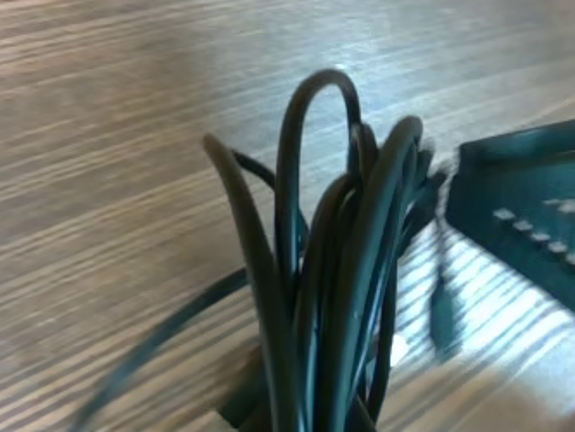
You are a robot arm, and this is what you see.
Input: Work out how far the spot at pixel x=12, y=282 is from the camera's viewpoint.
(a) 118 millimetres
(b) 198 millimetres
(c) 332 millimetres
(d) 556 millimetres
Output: b
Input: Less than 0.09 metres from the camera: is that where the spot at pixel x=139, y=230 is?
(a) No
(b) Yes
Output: a
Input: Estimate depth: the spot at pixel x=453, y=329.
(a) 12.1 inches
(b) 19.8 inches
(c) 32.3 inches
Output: a
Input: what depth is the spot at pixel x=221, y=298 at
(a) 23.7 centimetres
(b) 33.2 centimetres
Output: a
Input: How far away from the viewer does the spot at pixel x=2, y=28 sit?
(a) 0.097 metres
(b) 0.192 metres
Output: b
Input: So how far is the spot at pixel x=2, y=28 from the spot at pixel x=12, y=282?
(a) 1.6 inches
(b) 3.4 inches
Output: b
